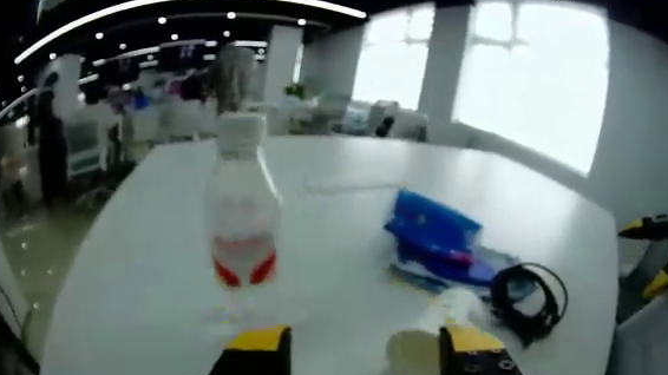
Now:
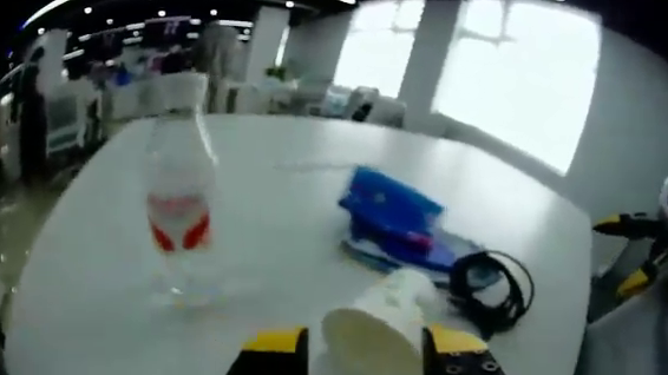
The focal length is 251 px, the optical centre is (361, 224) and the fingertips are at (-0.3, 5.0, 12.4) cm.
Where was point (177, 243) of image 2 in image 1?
[243, 279]
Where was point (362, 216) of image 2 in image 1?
[407, 238]
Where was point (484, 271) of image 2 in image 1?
[521, 283]
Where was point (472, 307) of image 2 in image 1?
[512, 317]
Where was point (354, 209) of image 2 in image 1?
[399, 232]
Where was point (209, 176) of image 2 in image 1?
[275, 215]
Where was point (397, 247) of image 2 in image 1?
[441, 266]
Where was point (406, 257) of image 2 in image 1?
[451, 275]
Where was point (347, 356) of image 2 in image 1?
[406, 372]
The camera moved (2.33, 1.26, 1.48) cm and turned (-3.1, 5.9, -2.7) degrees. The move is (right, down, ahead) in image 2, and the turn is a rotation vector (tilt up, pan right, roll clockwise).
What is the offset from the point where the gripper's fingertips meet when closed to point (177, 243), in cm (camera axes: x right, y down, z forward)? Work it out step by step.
Match in image 1: (243, 279)
Lens distortion: too large to triangulate
Depth by eye ≈ 13.0 cm
Right of the camera ≈ -11.9 cm
Down from the camera ≈ 1.3 cm
Offset = (right, down, depth) - fingertips = (-11.9, 1.3, 13.0) - (-0.3, 5.0, 12.4) = (-11.6, -3.7, 0.6) cm
Between the fingers? no
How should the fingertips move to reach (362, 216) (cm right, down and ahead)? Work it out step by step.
Match in image 1: (407, 238)
Lens distortion: small
Without the rotation = (407, 238) rotated by (3.1, -5.9, 2.7) degrees = (380, 226)
Shift in x = 380 - 362 = 18 px
Pixels from centre = 380 - 361 = 19 px
Depth = (focal length · move right - pixels from centre · move ahead) / shift = (251 · 2.33 - 19 · 1.48) / 18 = (584.83 - 28.12) / 18 = 556.71 / 18 = 30.9 cm
Right of the camera = (x - centre x) · depth / focal length = (362 - 361) · 30.9 / 251 = 0.1 cm
Down from the camera = (y - centre y) · depth / focal length = (216 - 224) · 30.9 / 251 = -1.0 cm
Offset = (right, down, depth) - fingertips = (0.1, -1.0, 30.9) - (-0.3, 5.0, 12.4) = (0.4, -6.0, 18.5) cm
Between the fingers? no
